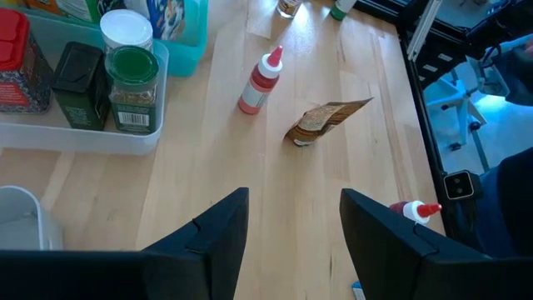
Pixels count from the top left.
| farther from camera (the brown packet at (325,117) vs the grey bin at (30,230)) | brown packet |
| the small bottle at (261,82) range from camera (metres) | 0.337 |
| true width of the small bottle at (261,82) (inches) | 1.3 |
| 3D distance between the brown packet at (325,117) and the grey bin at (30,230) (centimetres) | 33.4 |
